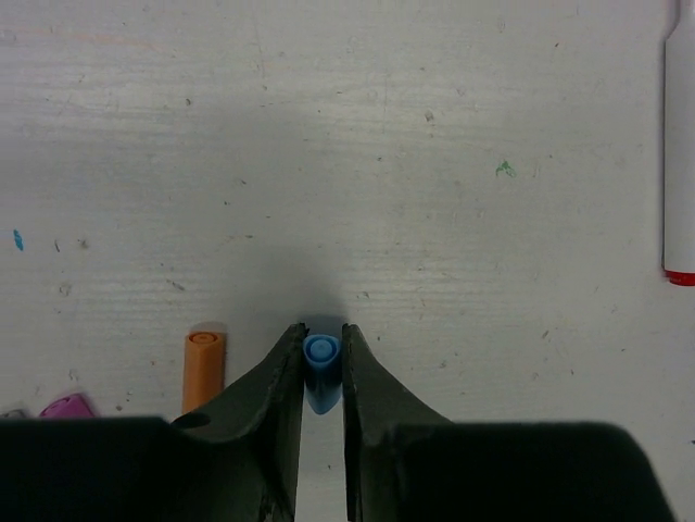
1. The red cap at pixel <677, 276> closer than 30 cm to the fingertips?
Yes
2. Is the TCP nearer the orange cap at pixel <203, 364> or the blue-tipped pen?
blue-tipped pen
